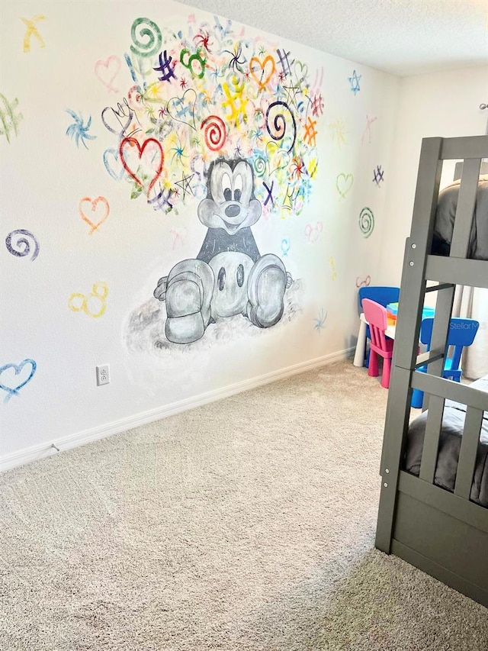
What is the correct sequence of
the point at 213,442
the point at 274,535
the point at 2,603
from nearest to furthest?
the point at 2,603 < the point at 274,535 < the point at 213,442

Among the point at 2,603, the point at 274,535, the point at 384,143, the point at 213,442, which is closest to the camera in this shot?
the point at 2,603

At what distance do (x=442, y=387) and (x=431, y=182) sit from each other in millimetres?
671

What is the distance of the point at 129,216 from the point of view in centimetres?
261

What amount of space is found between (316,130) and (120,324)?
71.8 inches

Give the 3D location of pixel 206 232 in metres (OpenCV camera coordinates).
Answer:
(-0.22, -0.53, 2.95)

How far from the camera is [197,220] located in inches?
114

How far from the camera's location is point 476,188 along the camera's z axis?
1573 millimetres

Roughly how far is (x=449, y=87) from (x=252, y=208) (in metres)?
1.75

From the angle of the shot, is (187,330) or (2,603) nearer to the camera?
(2,603)

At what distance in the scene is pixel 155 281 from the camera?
9.16ft

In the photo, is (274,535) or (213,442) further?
(213,442)

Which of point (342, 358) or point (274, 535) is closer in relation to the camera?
point (274, 535)

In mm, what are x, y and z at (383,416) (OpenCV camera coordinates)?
(837, 546, 3107)

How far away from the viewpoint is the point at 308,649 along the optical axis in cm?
152

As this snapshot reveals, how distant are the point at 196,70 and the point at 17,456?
6.96 feet

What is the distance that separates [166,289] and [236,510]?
1.25m

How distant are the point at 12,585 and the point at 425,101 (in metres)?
3.83

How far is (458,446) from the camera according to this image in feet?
5.72

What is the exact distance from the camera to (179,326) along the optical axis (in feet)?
9.70

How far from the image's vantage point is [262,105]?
3.04 metres

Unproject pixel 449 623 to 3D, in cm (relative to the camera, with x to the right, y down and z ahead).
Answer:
(65, 94, 163)

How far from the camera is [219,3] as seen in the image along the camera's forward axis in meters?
2.51
